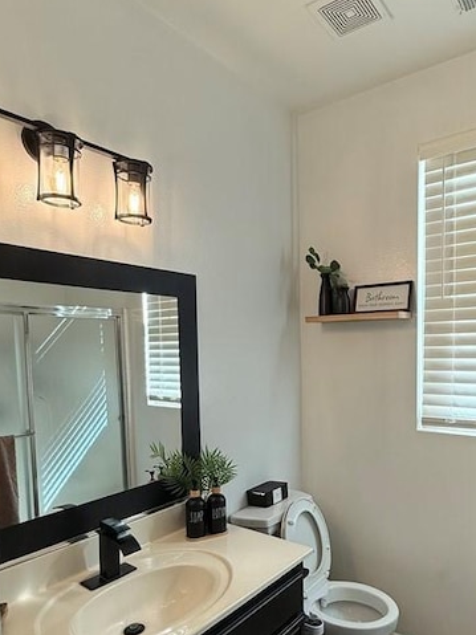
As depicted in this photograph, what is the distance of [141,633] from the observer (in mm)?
1223

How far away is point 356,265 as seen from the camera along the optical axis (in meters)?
2.31

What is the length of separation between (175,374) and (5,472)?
0.67 m

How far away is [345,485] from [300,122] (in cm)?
191

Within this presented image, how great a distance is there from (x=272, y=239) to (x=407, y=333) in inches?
31.7

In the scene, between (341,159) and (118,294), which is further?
(341,159)

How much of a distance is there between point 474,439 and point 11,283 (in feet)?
6.07

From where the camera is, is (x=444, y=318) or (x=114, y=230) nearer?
(x=114, y=230)

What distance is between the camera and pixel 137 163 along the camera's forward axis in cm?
171

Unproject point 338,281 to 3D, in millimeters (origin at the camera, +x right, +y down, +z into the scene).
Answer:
(510, -162, 2307)

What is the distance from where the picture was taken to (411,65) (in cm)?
214

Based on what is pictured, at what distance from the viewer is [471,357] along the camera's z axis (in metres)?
1.97

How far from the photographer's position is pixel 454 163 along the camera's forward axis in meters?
2.10

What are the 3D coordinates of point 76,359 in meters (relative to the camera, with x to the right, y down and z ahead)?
(-0.53, 0.16, 1.60)

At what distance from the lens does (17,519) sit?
1.37 metres

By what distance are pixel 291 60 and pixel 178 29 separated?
0.48 m

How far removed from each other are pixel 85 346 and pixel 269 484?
3.50ft

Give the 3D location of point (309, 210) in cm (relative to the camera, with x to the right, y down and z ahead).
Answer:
(39, -54, 250)

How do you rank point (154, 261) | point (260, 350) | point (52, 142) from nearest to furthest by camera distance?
point (52, 142), point (154, 261), point (260, 350)

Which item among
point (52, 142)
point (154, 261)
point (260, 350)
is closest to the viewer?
point (52, 142)

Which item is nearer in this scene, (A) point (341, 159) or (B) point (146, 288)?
(B) point (146, 288)

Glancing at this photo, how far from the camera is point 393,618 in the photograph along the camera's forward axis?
5.62 feet

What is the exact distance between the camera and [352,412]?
2.29m
